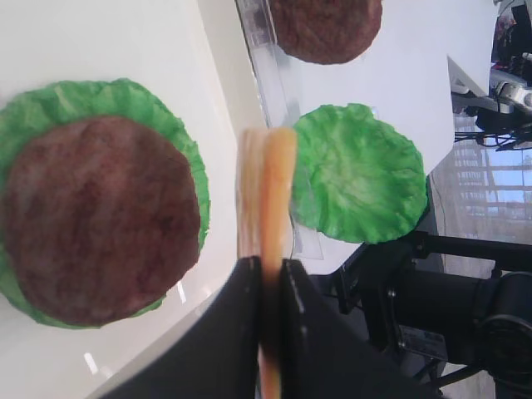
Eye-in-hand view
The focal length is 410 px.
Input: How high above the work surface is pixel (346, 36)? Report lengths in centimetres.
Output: 6.9 cm
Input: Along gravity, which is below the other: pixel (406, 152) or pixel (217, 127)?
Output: pixel (217, 127)
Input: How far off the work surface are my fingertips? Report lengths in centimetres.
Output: 13.2 cm
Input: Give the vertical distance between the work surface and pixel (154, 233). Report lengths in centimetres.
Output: 4.9 cm
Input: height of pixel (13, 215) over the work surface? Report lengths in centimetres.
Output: 3.8 cm
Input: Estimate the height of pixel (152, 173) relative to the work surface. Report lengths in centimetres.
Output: 5.0 cm
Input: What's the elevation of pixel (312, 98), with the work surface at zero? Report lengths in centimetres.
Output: 0.0 cm
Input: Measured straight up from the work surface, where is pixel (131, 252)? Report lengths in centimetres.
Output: 4.9 cm
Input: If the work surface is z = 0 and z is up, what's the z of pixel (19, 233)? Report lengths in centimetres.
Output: 4.0 cm
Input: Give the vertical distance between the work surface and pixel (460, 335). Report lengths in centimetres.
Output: 8.6 cm
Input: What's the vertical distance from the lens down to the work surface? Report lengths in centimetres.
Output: 21.0 cm
